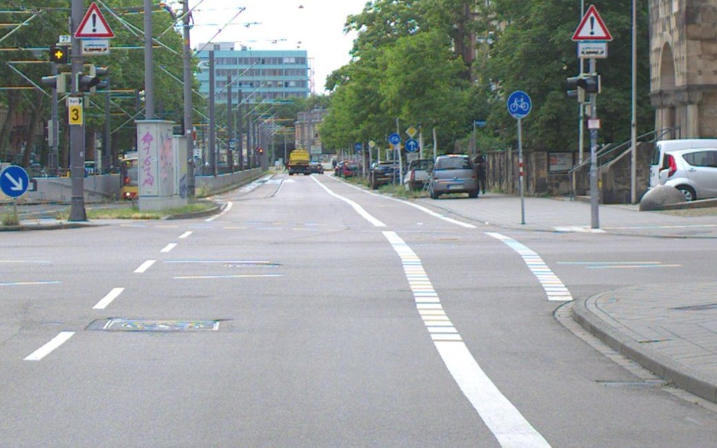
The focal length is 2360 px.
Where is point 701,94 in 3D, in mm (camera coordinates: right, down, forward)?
(10431, -3918, 72036)

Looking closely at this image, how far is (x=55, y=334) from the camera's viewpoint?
65.5 feet

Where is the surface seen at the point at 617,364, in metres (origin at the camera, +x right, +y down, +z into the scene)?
(1.99, 1.07, 18.31)

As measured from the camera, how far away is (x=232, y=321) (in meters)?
22.0

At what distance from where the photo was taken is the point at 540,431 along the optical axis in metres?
13.2

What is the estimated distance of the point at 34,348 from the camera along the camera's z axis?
18.2 meters

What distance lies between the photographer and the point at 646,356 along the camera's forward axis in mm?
18795

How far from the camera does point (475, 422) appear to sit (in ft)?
44.5

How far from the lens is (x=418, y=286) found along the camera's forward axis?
26312mm

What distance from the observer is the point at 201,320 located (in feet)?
71.6

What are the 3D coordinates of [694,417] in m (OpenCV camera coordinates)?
(1.98, 1.13, 14.02)

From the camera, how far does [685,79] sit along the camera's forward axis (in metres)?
75.7

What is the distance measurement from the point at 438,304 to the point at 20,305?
4.21m
